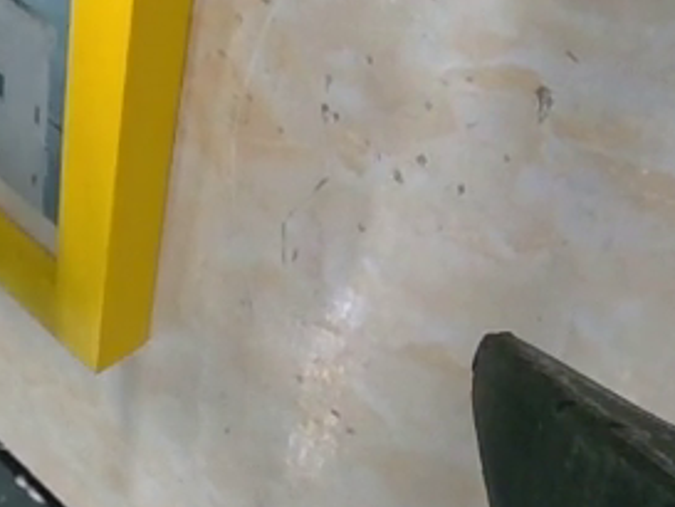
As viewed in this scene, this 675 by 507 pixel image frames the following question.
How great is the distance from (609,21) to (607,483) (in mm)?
96

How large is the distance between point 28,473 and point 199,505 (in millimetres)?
113

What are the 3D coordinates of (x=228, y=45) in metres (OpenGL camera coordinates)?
(-0.025, 0.047, -0.240)

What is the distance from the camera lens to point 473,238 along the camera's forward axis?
22.0 centimetres

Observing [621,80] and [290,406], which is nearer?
[621,80]

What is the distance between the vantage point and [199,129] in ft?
0.850

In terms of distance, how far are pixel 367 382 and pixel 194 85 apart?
82 mm

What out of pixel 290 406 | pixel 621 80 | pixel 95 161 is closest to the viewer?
pixel 621 80

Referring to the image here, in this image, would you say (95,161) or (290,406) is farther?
(290,406)

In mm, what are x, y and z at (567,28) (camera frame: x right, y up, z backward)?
(38, 38, -187)

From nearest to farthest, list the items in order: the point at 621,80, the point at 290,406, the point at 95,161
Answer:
the point at 621,80 < the point at 95,161 < the point at 290,406

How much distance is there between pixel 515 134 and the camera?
20.3cm

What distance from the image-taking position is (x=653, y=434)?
112 mm

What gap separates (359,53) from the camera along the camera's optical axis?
21.7 centimetres

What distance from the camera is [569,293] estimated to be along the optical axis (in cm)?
21.0

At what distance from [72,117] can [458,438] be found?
11.9 cm

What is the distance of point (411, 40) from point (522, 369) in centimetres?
9.3

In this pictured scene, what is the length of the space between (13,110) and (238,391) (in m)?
0.101

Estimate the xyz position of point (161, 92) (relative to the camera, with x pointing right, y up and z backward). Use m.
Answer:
(-0.042, 0.038, -0.252)

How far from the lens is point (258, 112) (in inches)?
9.61

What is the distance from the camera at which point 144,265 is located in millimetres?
290

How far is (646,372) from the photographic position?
207 millimetres
